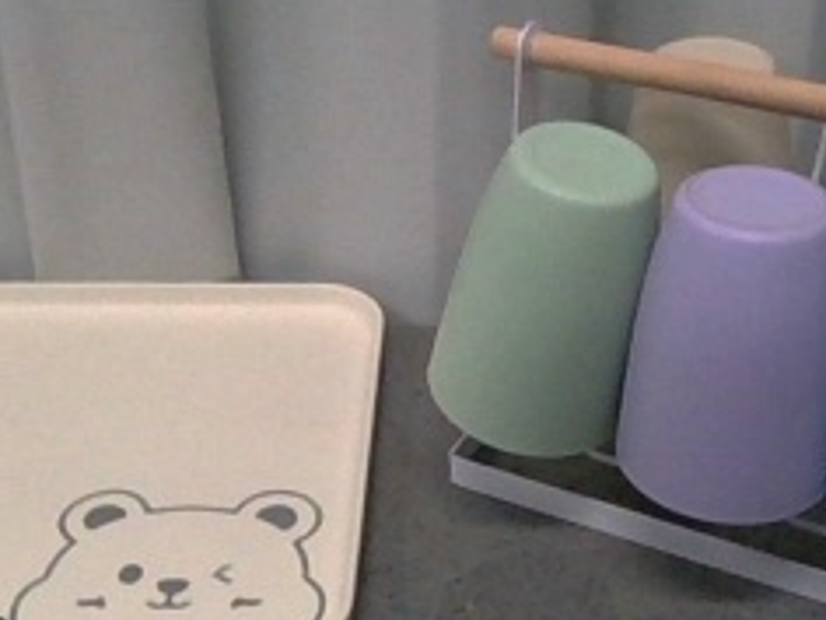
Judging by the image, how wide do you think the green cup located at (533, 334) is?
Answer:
6.8 centimetres
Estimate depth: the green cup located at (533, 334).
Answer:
49.3 centimetres
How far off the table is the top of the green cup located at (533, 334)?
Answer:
16.2 centimetres
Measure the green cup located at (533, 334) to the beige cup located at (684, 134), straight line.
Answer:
11.7 centimetres
